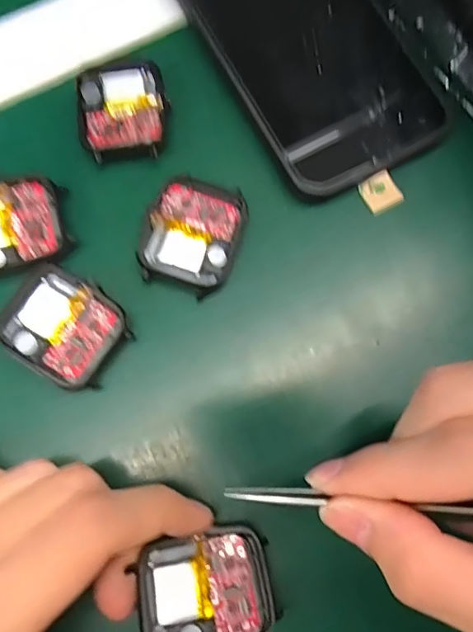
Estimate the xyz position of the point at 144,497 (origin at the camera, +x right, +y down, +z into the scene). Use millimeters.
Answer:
(-28, 55, 151)

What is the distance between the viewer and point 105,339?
190mm

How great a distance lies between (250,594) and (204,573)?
1.7 centimetres

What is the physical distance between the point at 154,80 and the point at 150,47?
0.02m

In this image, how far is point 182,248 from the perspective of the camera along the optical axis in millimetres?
200

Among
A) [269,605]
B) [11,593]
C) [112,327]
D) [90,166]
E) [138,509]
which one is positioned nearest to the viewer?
[11,593]

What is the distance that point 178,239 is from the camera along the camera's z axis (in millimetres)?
200

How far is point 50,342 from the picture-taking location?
0.19m

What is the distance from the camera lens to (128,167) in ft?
0.71

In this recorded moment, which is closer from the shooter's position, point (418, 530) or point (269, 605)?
point (418, 530)

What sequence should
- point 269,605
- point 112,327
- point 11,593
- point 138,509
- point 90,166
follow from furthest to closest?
point 90,166, point 112,327, point 269,605, point 138,509, point 11,593

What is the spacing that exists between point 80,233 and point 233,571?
5.55 inches

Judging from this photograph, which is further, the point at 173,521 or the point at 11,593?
the point at 173,521

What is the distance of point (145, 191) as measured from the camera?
0.21m

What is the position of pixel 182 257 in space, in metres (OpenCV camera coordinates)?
(-0.022, -0.023, 0.199)

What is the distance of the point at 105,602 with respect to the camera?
163 millimetres

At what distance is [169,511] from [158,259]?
94 mm

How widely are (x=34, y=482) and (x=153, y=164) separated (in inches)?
5.40

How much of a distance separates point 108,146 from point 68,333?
82 mm

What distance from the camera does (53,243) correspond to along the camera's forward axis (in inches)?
7.85

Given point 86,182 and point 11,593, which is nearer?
point 11,593

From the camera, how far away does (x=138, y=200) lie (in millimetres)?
213

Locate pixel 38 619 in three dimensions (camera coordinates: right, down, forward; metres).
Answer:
(-0.048, 0.074, 0.121)
